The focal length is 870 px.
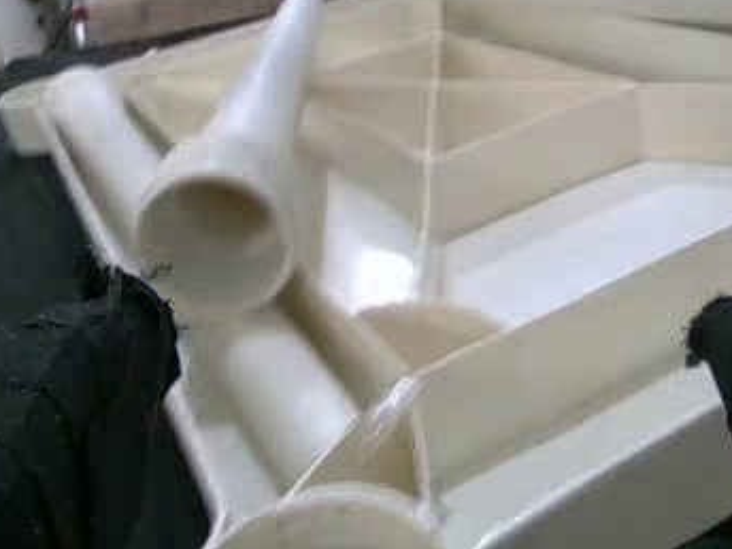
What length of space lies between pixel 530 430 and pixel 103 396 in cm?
12.4

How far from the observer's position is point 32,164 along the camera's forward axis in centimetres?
53.0

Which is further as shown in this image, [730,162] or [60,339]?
[730,162]

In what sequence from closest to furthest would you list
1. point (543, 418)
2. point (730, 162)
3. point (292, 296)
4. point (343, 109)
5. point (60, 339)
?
point (60, 339) < point (543, 418) < point (292, 296) < point (730, 162) < point (343, 109)

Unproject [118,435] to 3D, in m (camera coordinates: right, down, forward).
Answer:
(-0.025, 0.016, 0.088)

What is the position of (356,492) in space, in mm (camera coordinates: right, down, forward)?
(-1, 36, 148)

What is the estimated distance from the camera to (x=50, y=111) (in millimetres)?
489

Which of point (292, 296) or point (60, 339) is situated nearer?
point (60, 339)

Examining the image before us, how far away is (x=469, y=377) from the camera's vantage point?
0.183 m

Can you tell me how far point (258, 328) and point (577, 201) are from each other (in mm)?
143

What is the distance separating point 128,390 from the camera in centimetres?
9.3

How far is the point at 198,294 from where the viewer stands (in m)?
0.246

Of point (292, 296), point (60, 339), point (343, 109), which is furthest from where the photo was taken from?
point (343, 109)

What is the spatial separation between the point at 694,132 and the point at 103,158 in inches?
10.46

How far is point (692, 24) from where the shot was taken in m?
0.392

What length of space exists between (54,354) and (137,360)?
0.057 feet

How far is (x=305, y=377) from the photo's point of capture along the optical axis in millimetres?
228

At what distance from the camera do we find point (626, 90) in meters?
0.351

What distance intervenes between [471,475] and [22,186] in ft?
1.292

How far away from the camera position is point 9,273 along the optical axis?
15.67 inches

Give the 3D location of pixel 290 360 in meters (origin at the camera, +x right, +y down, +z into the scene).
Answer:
(-0.020, 0.023, 0.236)

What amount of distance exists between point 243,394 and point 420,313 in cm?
5.1
